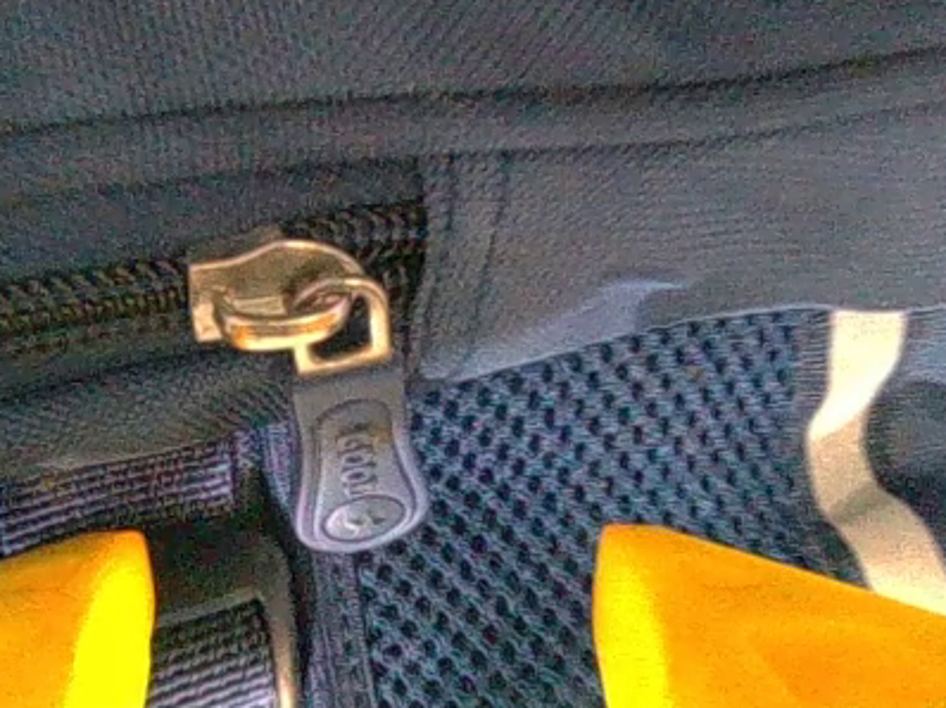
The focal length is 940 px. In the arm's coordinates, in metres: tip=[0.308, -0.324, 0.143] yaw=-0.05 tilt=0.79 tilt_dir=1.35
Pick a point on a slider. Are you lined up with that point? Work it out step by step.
Slider: at (286, 305)
Going straight down, the gripper lands at: (359, 580)
Gap right in the picture ≈ -0.010 m
Gap up in the picture ≈ 0.025 m
Picture right, in the arm's axes = (cos(yaw), sin(yaw)) = (cos(-0.05), sin(-0.05)) = (0.999, -0.050)
Picture up, in the arm's axes = (-sin(yaw), cos(yaw)) = (0.050, 0.999)
Move = gap right × picture right + gap up × picture up = -0.010 × (0.999, -0.050) + 0.025 × (0.050, 0.999) = (-0.009, 0.025) m
Target = tip + move = (0.308, -0.324) + (-0.009, 0.025) = (0.299, -0.299) m
Length of the move = √((-0.009)² + 0.025²) = 0.027 m
Lined up (within 0.02 m)? 0.027 ≥ 0.02, so no
